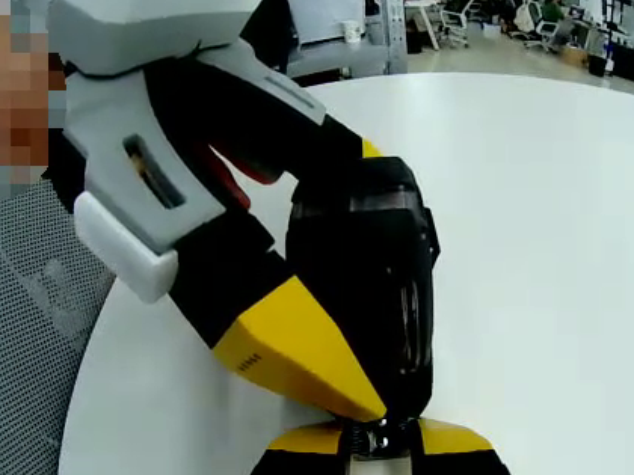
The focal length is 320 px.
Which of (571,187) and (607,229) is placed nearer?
(607,229)

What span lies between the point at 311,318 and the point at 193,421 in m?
0.12

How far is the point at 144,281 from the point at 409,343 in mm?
74

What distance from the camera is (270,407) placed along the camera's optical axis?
0.14 m

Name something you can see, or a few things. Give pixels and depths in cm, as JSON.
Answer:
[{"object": "blade", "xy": [385, 429], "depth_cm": 9.9}, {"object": "case", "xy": [367, 270], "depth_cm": 8.9}]

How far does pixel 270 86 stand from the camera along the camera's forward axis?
0.13 metres

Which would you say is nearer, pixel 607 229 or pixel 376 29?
pixel 607 229

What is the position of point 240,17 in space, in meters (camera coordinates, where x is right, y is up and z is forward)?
(-0.034, 0.087, 0.103)

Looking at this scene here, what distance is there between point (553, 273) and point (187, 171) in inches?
7.28

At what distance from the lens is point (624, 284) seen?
0.12 meters

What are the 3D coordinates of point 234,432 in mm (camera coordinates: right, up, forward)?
(-43, -91, 130)

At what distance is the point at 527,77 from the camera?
0.39 m

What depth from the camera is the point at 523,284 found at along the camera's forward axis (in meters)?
0.15

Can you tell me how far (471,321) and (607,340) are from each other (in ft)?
0.26

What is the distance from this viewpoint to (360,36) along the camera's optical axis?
3.150 ft

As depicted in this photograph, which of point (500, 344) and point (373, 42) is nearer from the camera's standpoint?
point (500, 344)

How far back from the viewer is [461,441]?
7.4 cm

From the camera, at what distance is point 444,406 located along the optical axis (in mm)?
116
